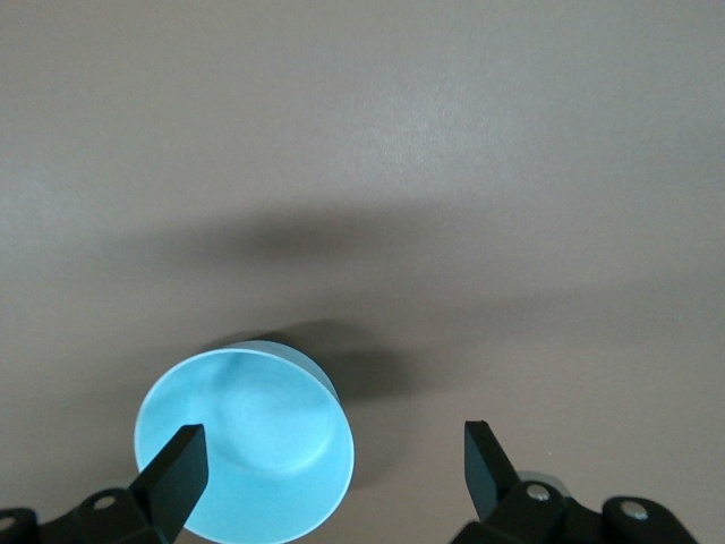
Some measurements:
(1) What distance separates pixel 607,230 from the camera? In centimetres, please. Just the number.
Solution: 25.8
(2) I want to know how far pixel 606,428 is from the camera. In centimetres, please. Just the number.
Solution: 28.2
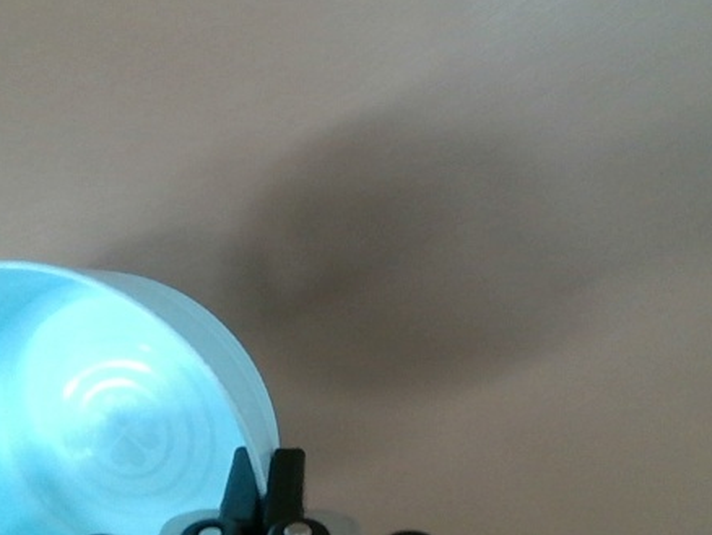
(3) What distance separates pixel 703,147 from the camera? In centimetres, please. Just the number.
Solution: 23.0
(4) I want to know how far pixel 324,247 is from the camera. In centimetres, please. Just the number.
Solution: 25.1
